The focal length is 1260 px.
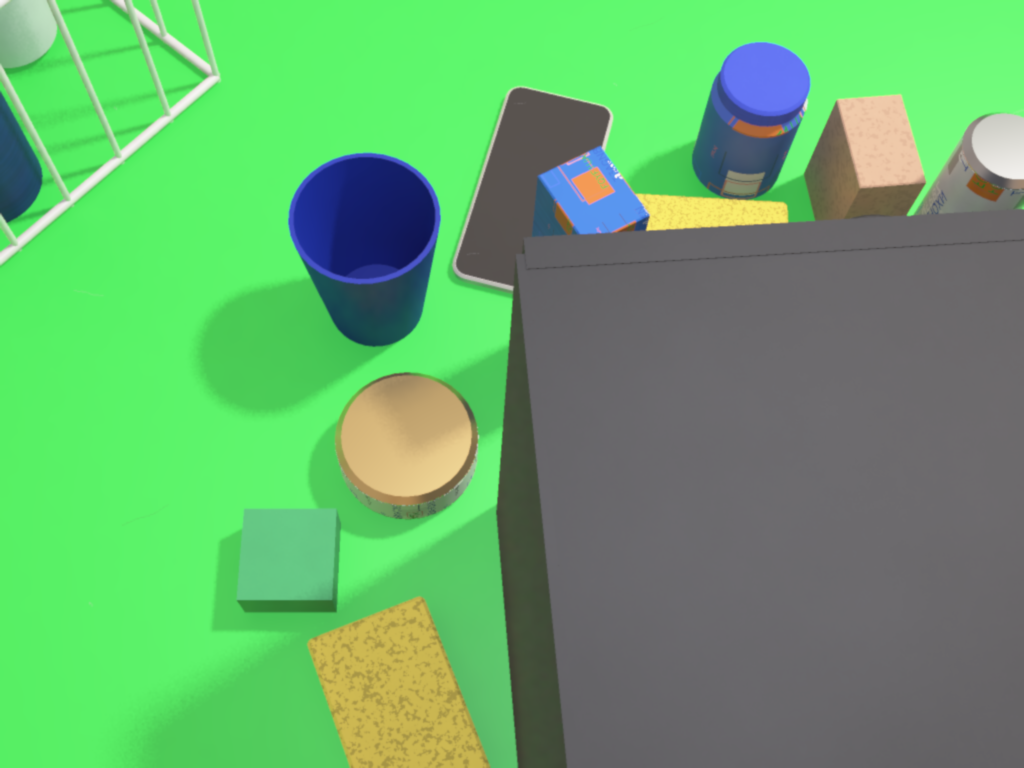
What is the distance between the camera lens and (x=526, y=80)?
896mm

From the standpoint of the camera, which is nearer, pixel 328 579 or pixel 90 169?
pixel 328 579

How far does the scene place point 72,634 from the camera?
2.386 feet

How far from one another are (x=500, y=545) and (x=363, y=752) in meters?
0.140

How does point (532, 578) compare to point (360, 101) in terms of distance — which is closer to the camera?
point (532, 578)

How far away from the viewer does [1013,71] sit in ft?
2.999

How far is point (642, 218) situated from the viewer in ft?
2.072

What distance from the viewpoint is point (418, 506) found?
0.737 m

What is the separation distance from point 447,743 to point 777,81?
441 millimetres

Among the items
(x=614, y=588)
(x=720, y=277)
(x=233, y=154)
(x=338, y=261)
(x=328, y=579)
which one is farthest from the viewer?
(x=233, y=154)

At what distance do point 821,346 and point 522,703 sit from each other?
0.255 metres

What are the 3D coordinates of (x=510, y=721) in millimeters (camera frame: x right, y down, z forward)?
(-1, 191, 716)

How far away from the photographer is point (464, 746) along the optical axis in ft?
2.239

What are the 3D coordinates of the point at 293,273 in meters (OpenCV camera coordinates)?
(-0.143, -0.072, 0.827)

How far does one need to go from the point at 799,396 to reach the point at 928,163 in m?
0.488

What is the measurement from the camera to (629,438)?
44.8 centimetres

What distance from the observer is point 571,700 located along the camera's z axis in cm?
41.1
